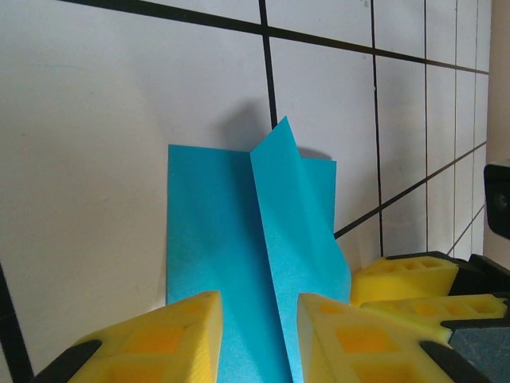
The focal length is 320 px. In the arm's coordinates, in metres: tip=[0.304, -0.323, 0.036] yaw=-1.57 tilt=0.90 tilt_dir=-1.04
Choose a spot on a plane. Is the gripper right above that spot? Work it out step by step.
Plane: pixel (231, 239)
Going straight down, the gripper lands at: (205, 287)
Gap right in the image ≈ 0.012 m
Gap up in the image ≈ 0.015 m
Image right, in the arm's axes = (cos(yaw), sin(yaw)) = (cos(-1.57), sin(-1.57)) = (0.001, -1.000)
Image up, in the arm's axes = (-sin(yaw), cos(yaw)) = (1.000, 0.001)
Move = gap right × image right + gap up × image up = 0.012 × (0.001, -1.000) + 0.015 × (1.000, 0.001) = (0.015, -0.012) m
New position = tip + move = (0.304, -0.323) + (0.015, -0.012) = (0.319, -0.335) m
Length of the move = √(0.015² + (-0.012)²) = 0.019 m
Lined up (within 0.02 m)? 0.019 < 0.02, so yes
